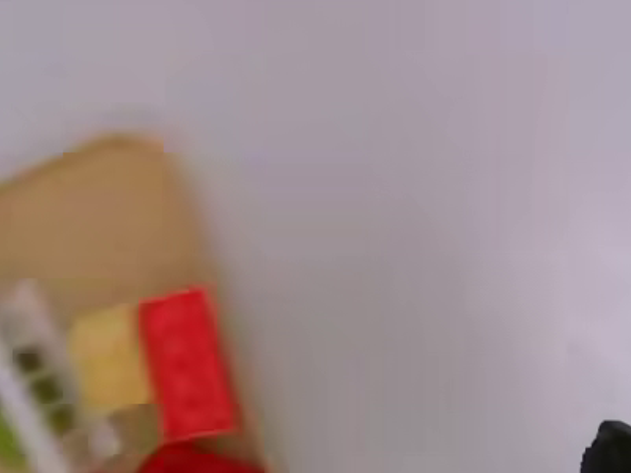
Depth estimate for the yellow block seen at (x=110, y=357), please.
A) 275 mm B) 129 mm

A

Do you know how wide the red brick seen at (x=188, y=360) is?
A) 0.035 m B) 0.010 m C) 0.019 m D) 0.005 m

A

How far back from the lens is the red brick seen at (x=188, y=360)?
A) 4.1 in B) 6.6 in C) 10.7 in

C

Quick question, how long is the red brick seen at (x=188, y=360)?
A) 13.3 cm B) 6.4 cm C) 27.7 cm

B

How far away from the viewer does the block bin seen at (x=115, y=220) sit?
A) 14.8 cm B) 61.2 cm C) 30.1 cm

C

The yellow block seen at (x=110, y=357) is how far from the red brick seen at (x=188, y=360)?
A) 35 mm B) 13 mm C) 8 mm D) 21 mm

A

